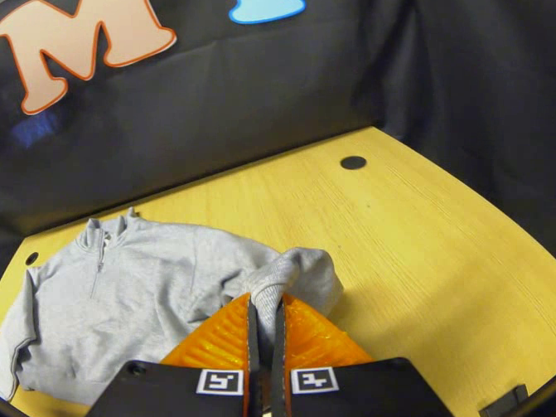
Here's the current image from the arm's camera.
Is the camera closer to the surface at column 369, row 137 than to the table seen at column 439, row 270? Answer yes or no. no
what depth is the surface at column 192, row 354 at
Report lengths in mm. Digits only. 83
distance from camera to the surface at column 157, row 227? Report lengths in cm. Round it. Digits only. 46
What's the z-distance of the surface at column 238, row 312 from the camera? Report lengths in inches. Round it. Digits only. 5
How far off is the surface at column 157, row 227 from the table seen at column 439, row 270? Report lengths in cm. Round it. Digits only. 47
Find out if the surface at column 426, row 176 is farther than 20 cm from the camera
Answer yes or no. yes
